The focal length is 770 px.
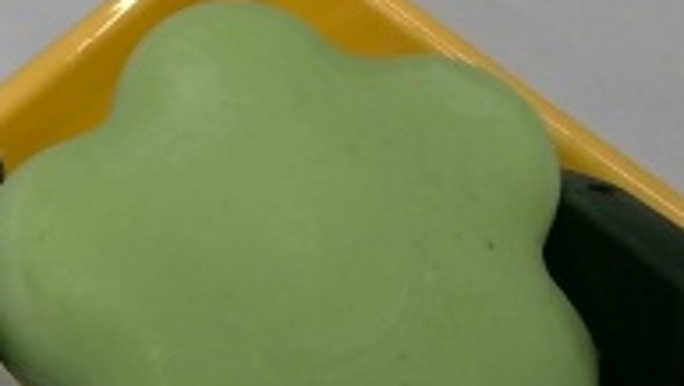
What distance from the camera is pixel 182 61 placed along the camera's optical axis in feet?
0.260

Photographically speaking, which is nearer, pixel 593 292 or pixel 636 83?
pixel 593 292

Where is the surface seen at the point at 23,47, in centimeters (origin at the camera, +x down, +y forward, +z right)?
(-3.4, 16.7, -7.3)

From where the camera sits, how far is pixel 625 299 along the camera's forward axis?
0.081 meters

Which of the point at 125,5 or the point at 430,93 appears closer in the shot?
the point at 430,93

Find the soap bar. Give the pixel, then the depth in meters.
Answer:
(292, 306), 0.071 meters

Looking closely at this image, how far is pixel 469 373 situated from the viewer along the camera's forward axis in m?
0.073

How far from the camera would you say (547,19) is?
7.47 inches

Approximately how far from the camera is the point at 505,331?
0.251 ft

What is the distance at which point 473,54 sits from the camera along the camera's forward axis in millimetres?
142

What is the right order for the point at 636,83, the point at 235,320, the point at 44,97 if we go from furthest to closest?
the point at 636,83, the point at 44,97, the point at 235,320

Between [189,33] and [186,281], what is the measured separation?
0.092 ft

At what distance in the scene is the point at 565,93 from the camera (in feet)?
0.596

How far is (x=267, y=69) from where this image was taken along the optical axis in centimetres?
8.1

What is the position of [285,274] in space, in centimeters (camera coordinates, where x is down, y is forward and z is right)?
(0.8, 7.2, -0.5)

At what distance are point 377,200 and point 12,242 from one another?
0.035 meters
